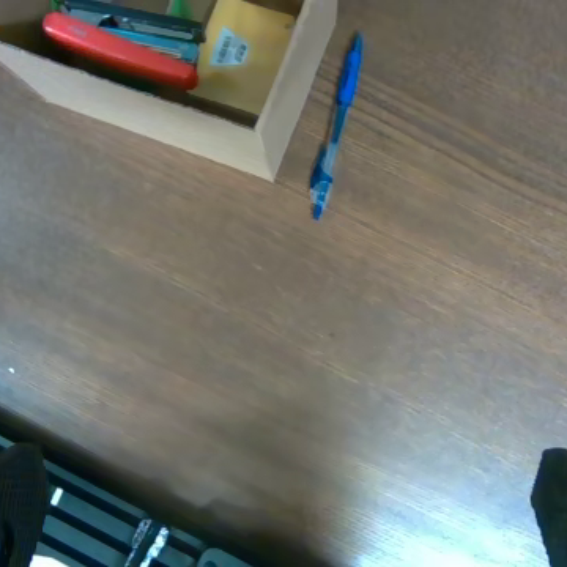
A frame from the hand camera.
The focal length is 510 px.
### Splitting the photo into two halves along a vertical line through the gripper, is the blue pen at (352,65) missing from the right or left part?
left

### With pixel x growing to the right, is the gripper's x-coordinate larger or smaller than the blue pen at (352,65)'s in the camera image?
smaller

